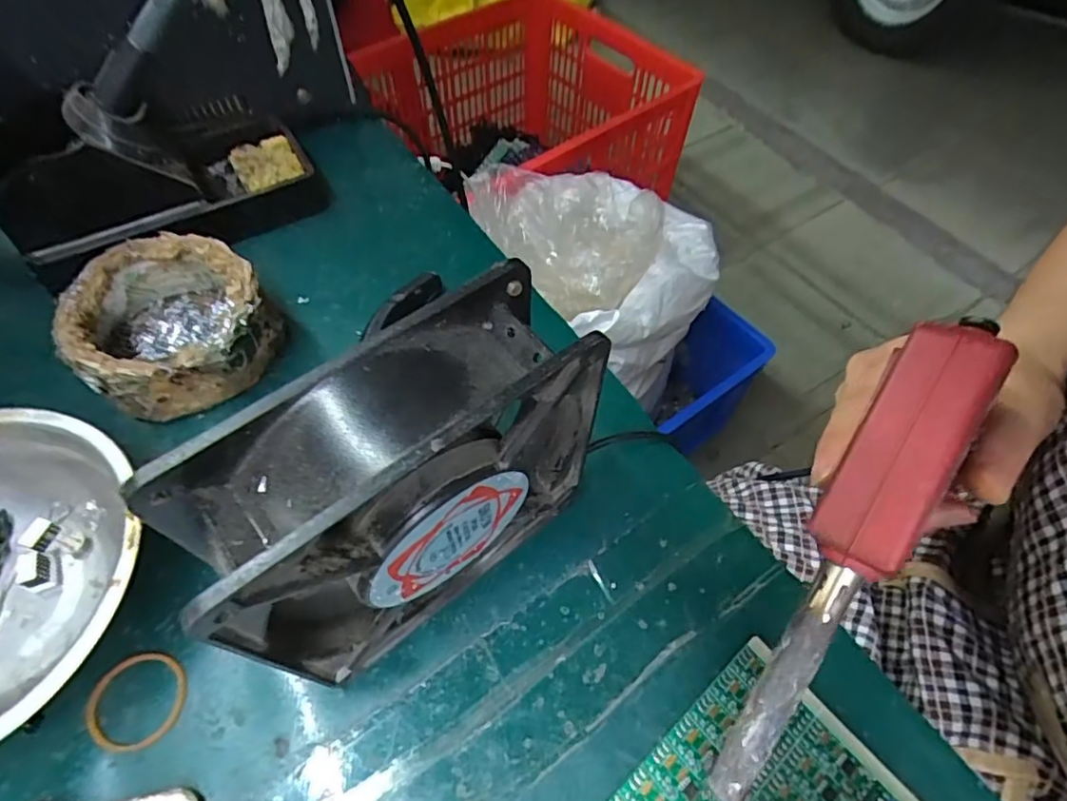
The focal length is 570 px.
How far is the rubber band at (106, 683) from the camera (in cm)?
20.6
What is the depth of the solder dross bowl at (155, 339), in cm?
27.2
